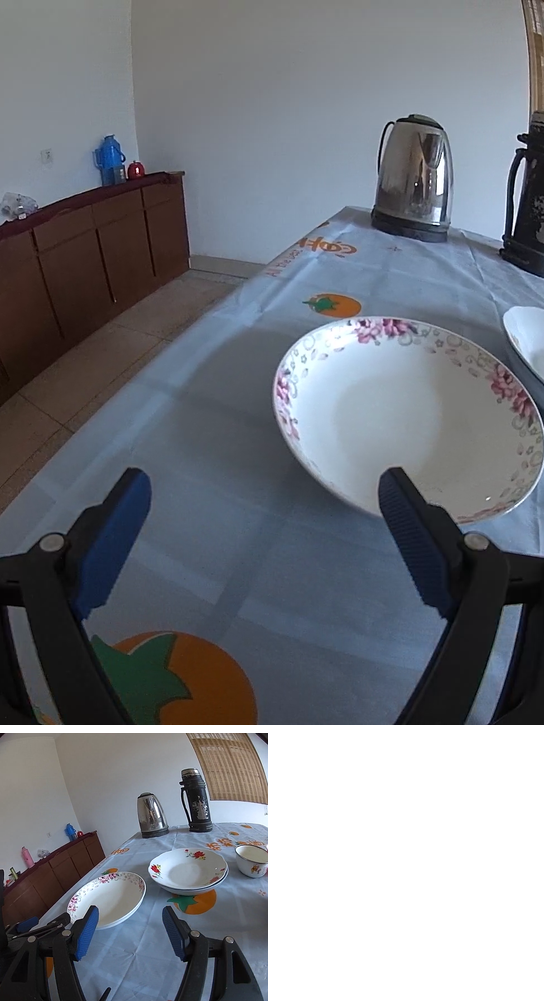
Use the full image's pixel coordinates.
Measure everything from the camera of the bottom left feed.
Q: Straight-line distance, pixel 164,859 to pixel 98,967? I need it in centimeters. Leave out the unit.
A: 28.0
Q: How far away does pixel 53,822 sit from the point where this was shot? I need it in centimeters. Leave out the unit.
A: 200.7
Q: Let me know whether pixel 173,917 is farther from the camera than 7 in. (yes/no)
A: no
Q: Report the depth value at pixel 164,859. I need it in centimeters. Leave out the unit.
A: 32.0
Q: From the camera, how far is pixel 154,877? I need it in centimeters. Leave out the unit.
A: 24.9
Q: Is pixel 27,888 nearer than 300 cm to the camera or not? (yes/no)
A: yes
